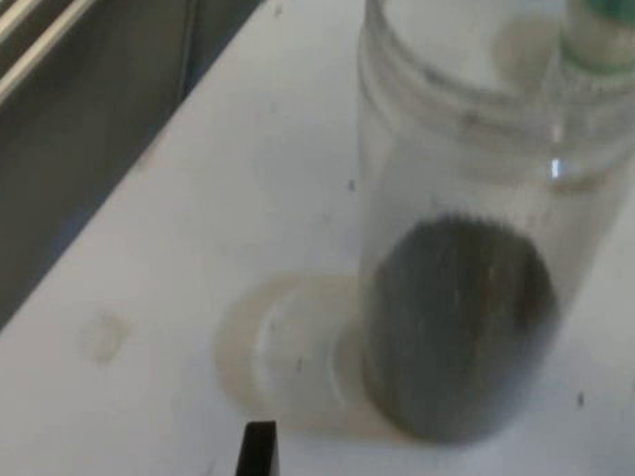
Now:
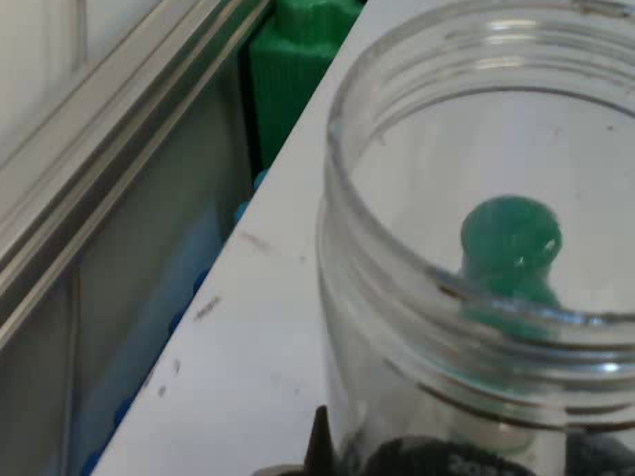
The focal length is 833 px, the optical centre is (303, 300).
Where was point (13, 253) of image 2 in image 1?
out of view
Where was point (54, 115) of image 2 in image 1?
out of view
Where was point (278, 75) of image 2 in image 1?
out of view
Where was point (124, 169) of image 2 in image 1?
out of view
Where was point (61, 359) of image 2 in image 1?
[183, 9]
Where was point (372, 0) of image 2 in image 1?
out of view
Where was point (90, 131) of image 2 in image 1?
out of view
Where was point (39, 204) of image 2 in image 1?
out of view
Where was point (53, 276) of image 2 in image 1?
out of view
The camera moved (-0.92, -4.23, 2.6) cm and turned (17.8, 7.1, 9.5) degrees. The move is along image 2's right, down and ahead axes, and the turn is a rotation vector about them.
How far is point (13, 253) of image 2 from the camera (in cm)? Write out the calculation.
Match in image 1: out of view, so can't triangulate
Depth ≈ 48.3 cm
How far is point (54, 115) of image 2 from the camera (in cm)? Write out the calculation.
Match in image 1: out of view, so can't triangulate
Depth ≈ 57.1 cm
